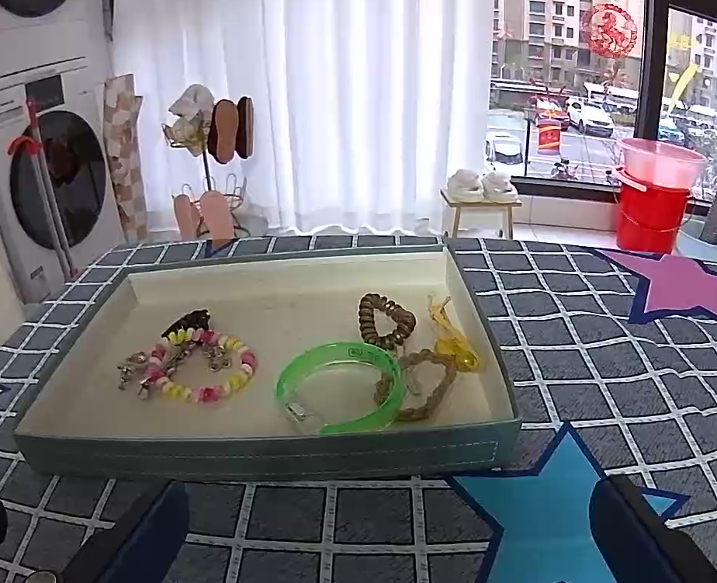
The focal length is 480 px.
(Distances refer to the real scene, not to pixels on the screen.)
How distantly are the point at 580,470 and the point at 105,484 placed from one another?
0.267 m

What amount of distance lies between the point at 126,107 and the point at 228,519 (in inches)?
72.77

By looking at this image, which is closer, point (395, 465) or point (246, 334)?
point (395, 465)

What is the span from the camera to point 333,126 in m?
1.812

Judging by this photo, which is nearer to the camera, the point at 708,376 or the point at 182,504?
the point at 182,504

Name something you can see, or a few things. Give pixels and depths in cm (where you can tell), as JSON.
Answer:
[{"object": "green bangle", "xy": [341, 386]}, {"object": "shallow grey-blue tray", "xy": [261, 456], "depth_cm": 22.0}, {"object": "brown bead bracelet", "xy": [386, 320]}]

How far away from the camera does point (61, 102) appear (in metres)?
1.361

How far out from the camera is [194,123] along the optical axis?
1.706 meters

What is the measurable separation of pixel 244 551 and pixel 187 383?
136 mm

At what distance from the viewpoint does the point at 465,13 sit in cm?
151.7

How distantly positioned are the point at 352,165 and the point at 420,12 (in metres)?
0.674

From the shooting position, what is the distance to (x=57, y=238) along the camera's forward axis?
1.150 meters

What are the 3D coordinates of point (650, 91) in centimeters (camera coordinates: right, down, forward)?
(122.1, -89.7, 164.0)

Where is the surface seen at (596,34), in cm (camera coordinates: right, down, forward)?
(96.6, -111.5, 161.9)

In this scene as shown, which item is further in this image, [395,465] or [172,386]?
[172,386]

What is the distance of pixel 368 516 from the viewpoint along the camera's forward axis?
0.211m

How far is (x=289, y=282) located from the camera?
401 mm

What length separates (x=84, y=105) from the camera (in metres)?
1.486
